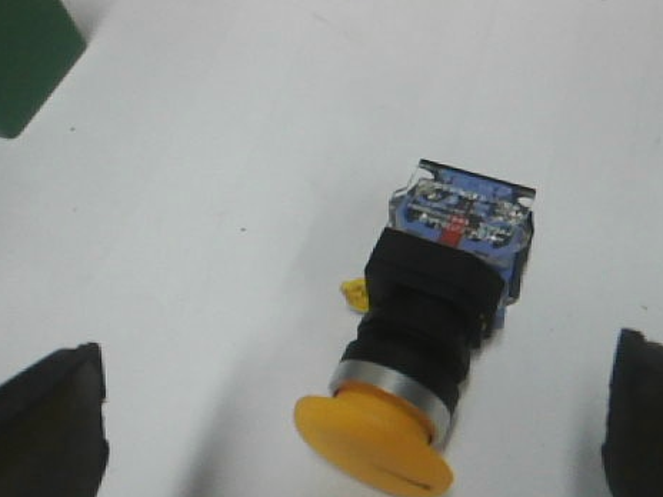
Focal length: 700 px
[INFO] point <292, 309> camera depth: 20.5 centimeters
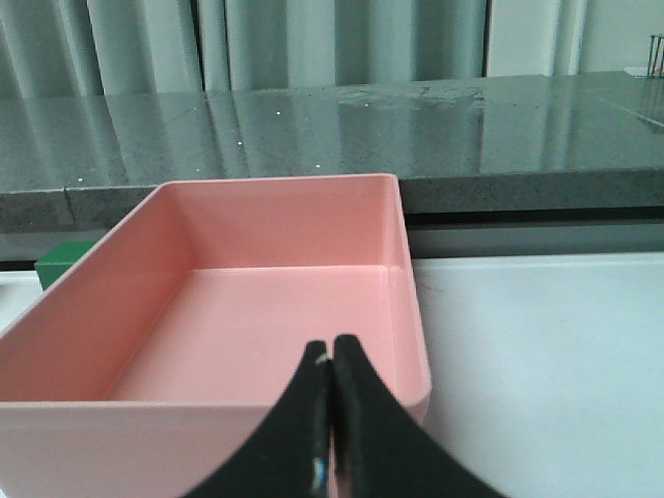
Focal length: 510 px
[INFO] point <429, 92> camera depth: 95.8 centimeters
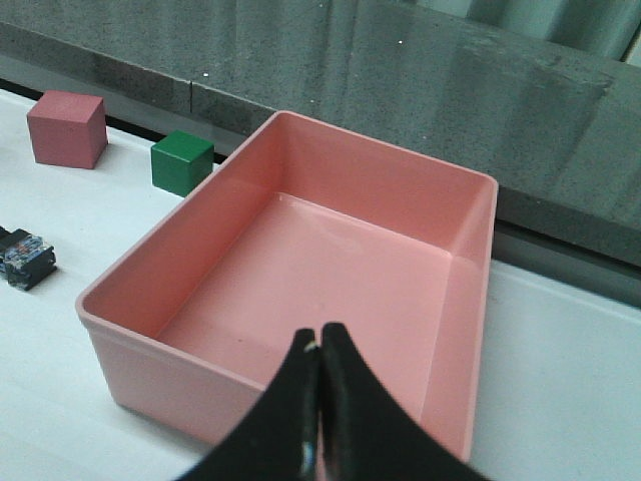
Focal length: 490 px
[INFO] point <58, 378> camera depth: 36.0 centimeters
